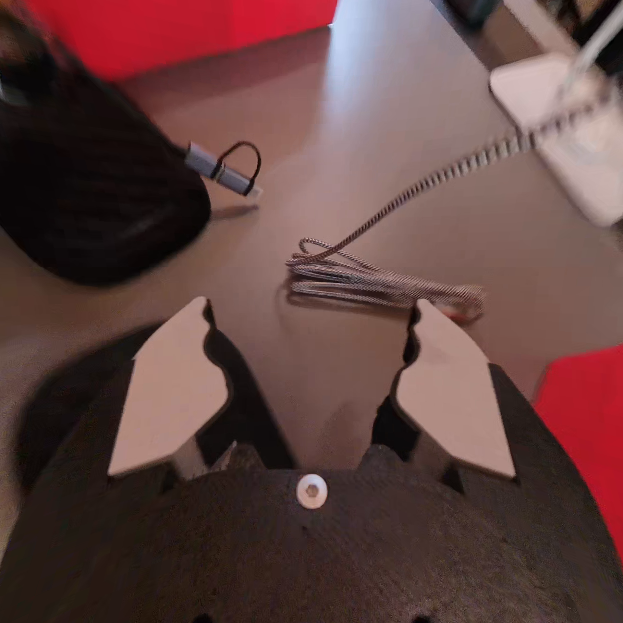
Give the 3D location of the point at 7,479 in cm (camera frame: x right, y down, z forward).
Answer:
(-16.6, 9.2, 14.3)

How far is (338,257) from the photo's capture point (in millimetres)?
221

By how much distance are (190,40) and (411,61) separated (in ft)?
0.806

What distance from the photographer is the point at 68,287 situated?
6.93 inches

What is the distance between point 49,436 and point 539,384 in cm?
34.9

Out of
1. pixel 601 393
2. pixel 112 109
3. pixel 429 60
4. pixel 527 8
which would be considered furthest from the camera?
pixel 527 8

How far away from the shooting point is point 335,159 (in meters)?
0.250

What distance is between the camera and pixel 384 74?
29.7cm

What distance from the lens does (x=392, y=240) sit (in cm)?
23.8

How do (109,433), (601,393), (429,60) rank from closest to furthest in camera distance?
(109,433)
(601,393)
(429,60)

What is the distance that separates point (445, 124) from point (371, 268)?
8.33 inches

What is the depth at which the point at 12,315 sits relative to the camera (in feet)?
0.542

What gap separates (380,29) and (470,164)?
0.679 feet

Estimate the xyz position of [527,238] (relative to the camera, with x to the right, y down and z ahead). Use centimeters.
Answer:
(22.4, -7.5, 27.1)

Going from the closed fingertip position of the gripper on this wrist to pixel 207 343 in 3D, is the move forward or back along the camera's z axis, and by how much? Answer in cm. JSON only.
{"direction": "back", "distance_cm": 5.2}

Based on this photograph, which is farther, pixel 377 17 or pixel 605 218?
pixel 377 17

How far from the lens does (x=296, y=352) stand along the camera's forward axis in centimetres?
19.4

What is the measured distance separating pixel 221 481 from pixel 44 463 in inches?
5.97

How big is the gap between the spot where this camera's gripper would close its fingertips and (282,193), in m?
0.129

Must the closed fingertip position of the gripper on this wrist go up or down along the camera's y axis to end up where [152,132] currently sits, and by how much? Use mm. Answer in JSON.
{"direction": "up", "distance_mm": 128}

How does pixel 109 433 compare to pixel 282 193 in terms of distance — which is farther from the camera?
pixel 282 193

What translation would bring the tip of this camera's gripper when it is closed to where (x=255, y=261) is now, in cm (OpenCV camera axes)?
(-4.4, -3.2, 6.3)

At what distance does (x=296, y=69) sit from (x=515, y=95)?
275 millimetres

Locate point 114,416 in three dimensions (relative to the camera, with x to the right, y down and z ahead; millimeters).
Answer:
(-51, 27, 67)

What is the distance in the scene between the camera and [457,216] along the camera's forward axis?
261 millimetres

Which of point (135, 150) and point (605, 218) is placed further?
point (605, 218)

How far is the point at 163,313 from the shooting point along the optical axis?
183 millimetres
